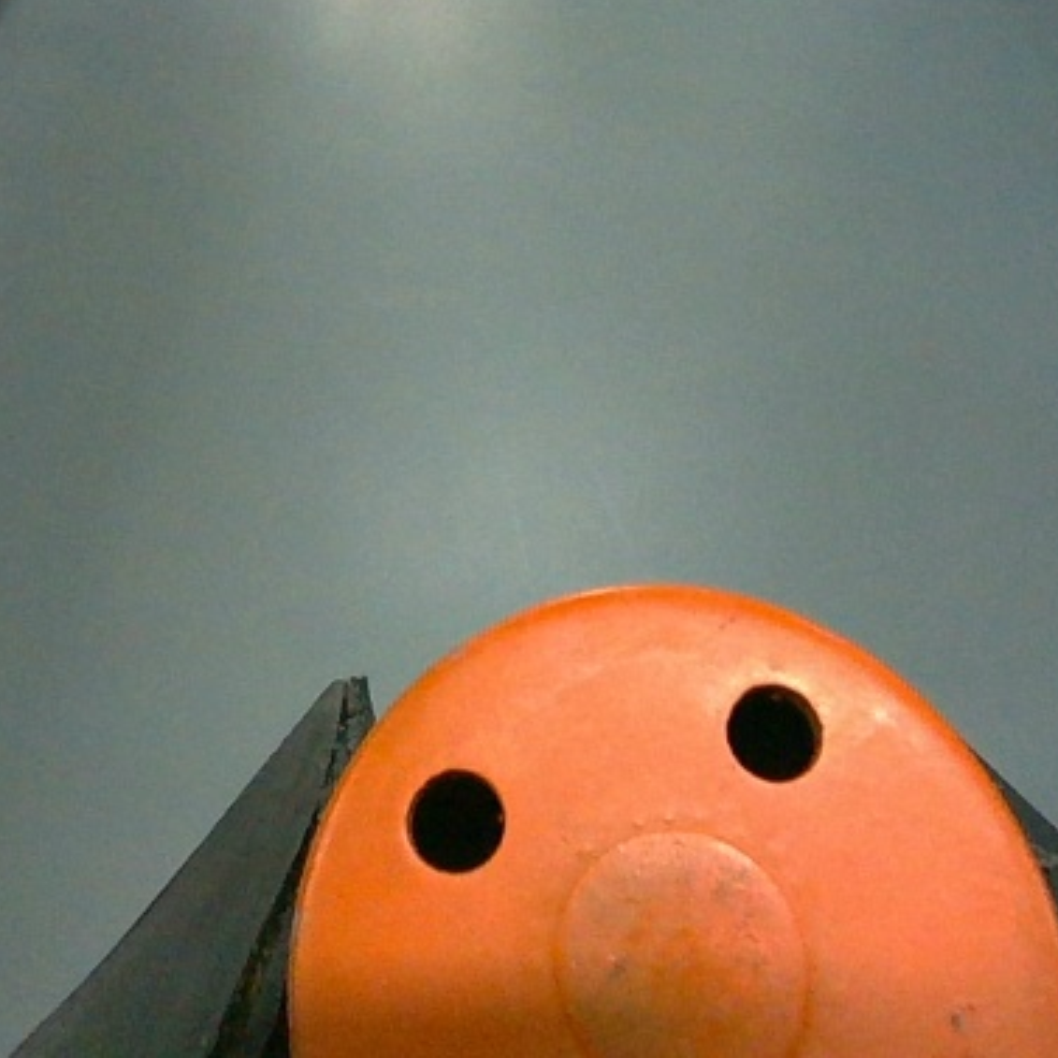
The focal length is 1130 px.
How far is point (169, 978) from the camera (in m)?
0.064
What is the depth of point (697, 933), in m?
0.062
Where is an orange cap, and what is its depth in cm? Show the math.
Location: (669, 809)
Opposite edges: (321, 822), (1017, 822)
Span in the image = 1017 - 321 = 696 px
Physical span ~ 4.3 cm
Depth = focal length * physical span / span in the image = 1130 * 4.3 / 696 = 7.0 cm
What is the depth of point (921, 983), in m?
0.063
